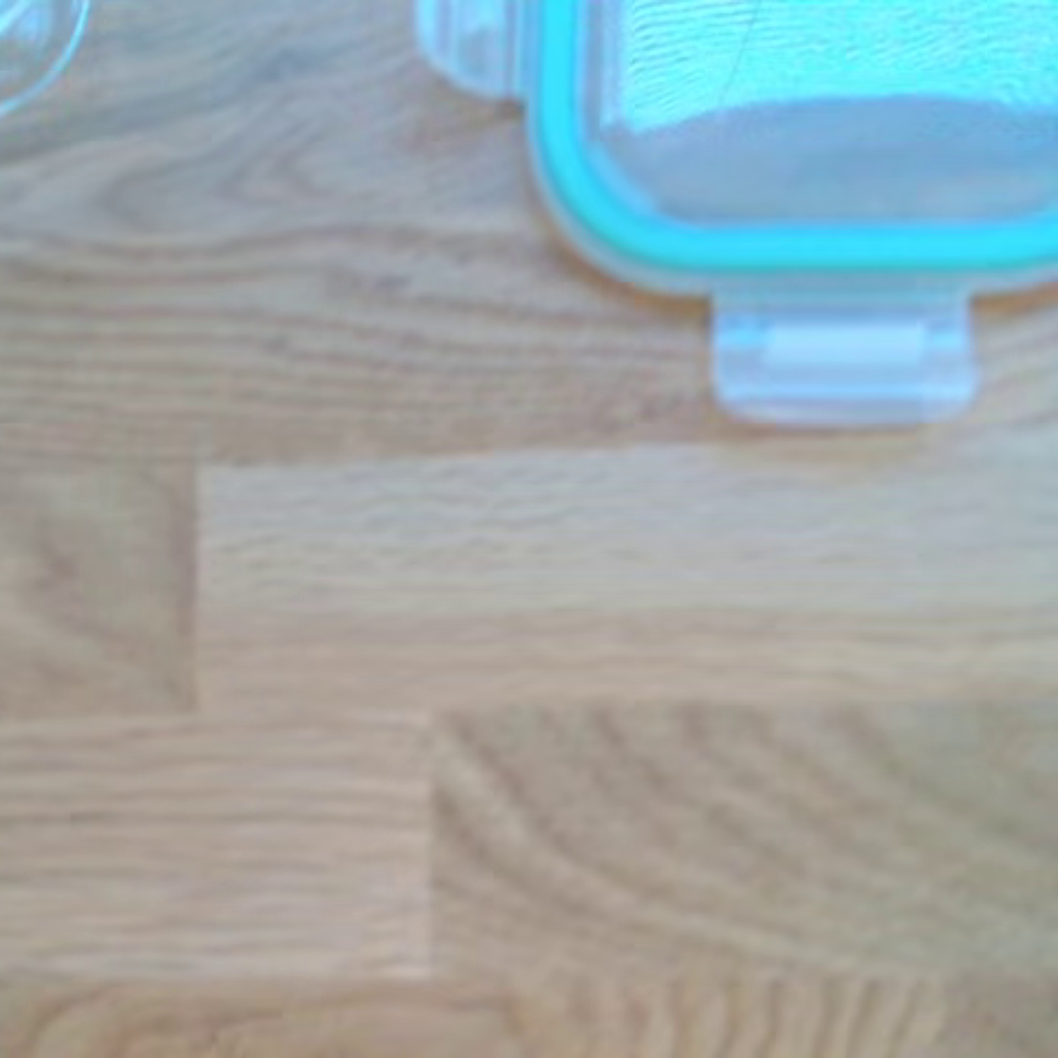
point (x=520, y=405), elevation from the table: 0.000 m.
